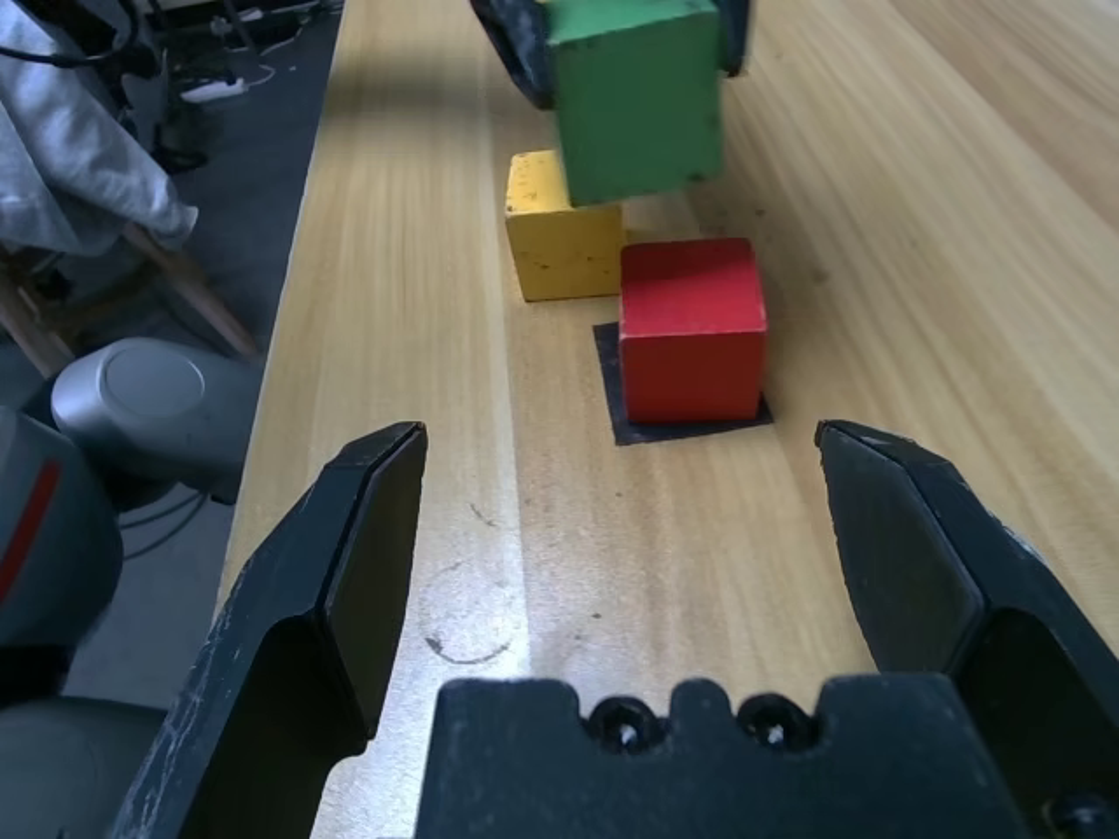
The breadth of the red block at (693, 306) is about 38 millimetres.
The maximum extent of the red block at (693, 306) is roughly 54 millimetres.
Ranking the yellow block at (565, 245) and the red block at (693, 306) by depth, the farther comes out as the yellow block.
